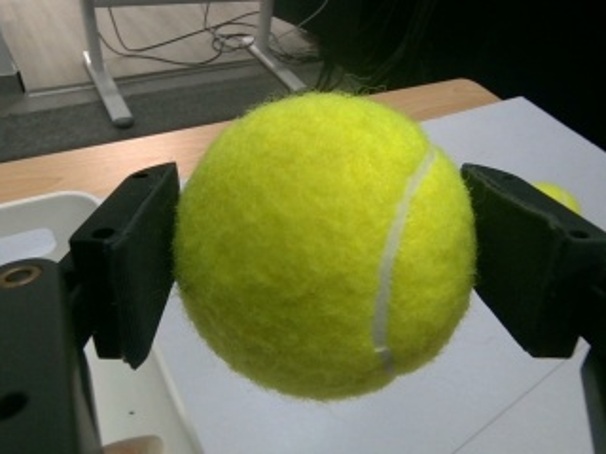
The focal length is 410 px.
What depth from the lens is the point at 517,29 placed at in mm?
1274

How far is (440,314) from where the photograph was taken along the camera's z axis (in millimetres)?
84

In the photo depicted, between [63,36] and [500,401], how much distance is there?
7.407 feet

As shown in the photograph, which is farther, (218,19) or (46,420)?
(218,19)

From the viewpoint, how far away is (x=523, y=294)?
8.8cm

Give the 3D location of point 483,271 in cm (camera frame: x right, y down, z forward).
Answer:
(4.4, 1.1, 10.2)

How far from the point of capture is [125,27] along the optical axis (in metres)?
2.052

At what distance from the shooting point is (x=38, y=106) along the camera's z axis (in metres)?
1.494

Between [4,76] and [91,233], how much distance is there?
1837mm

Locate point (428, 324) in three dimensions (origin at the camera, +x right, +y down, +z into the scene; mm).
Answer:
(25, 19, 83)

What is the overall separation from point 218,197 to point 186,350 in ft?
0.718

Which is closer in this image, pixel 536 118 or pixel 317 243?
pixel 317 243

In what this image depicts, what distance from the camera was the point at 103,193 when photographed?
1.257 feet

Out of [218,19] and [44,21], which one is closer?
[44,21]

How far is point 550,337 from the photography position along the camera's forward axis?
3.32 inches

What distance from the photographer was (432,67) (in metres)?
1.610

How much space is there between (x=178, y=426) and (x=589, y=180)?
564 millimetres
